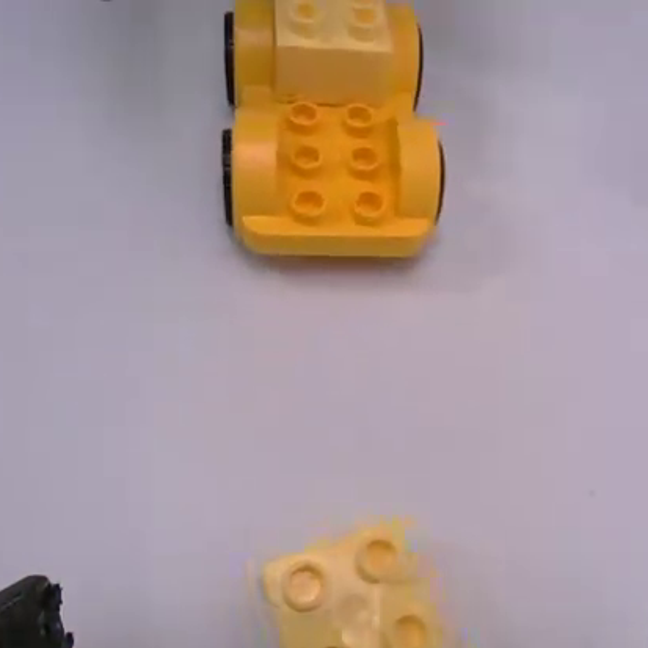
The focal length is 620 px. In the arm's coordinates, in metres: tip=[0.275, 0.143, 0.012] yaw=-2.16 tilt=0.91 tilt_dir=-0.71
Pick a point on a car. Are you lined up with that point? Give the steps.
Car: at (330, 189)
Going straight down, the gripper lands at: (338, 625)
Gap right in the image ≈ -0.003 m
Gap up in the image ≈ 0.111 m
Image right, in the arm's axes = (cos(yaw), sin(yaw)) = (cos(-2.16), sin(-2.16)) = (-0.556, -0.831)
Image up, in the arm's axes = (-sin(yaw), cos(yaw)) = (0.831, -0.556)
Move = gap right × image right + gap up × image up = -0.003 × (-0.556, -0.831) + 0.111 × (0.831, -0.556) = (0.094, -0.059) m
New position = tip + move = (0.275, 0.143) + (0.094, -0.059) = (0.369, 0.084) m
Length of the move = √(0.094² + (-0.059)²) = 0.111 m
Lined up (within 0.02 m)? 0.111 ≥ 0.02, so no
